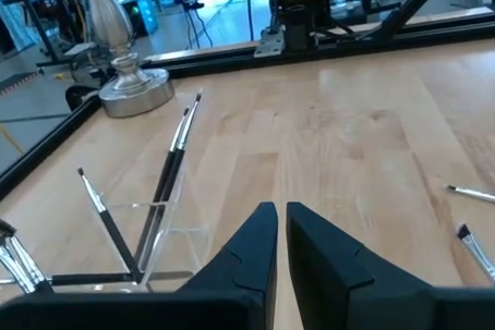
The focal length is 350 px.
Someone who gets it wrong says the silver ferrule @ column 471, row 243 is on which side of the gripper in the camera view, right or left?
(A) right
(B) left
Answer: B
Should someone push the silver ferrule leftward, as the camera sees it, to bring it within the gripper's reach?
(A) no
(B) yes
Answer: B
